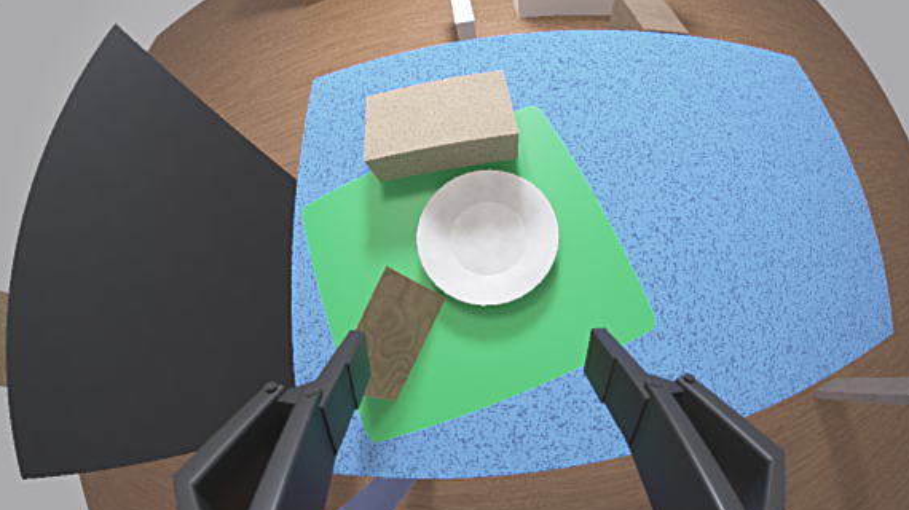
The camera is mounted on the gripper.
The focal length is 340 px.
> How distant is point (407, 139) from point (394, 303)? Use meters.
Roughly 0.190 metres.
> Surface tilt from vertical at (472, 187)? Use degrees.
Roughly 63°.
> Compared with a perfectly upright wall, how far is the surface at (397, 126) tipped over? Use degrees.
Roughly 90°.
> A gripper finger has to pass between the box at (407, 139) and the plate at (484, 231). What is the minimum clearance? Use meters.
Roughly 0.021 metres.
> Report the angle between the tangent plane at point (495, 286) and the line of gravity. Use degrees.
Roughly 63°.
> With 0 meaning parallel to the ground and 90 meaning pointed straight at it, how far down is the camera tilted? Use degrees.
Roughly 72°.
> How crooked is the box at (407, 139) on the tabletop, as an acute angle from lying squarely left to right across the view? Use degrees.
Roughly 6°.
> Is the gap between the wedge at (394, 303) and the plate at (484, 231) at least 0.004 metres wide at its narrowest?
Yep.
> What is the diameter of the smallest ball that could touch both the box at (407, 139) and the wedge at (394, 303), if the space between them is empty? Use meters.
Roughly 0.138 metres.
